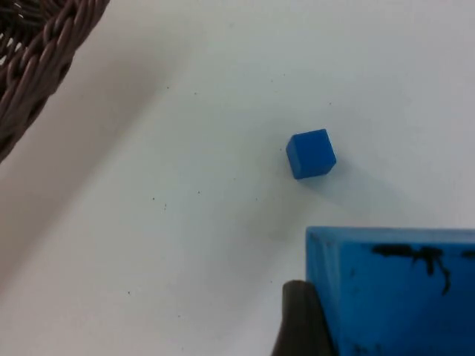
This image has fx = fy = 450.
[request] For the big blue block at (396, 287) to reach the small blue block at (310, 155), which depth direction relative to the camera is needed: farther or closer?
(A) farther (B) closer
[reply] A
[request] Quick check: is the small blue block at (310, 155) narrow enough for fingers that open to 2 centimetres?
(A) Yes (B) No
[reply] B
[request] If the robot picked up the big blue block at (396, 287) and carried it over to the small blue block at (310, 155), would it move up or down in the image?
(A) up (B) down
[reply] A
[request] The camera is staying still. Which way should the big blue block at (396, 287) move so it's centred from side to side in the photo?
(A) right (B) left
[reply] B
